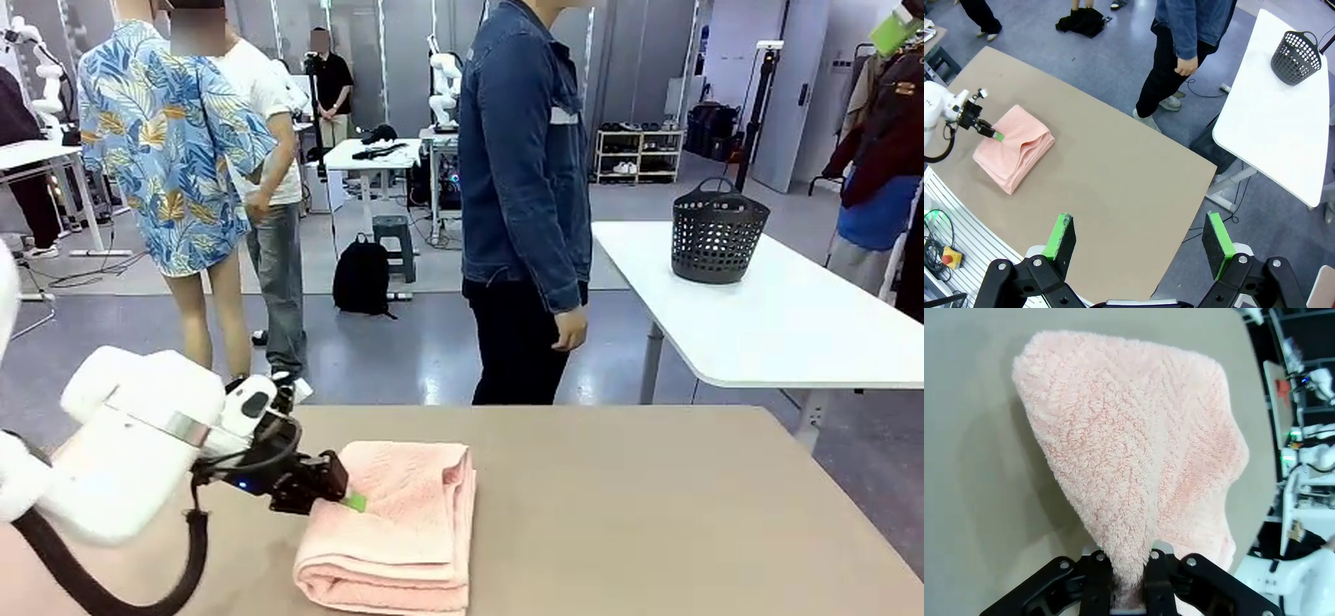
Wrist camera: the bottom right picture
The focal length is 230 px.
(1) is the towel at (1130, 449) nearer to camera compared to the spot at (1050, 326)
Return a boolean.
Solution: true
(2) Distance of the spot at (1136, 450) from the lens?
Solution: It's roughly 11.2 cm from the lens.
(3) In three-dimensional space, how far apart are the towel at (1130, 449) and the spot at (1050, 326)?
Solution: Somewhere around 12.8 cm.
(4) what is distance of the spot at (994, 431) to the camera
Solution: That's 13.2 cm.
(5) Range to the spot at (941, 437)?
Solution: It's about 10.6 cm away.
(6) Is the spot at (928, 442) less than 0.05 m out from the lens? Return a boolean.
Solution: false
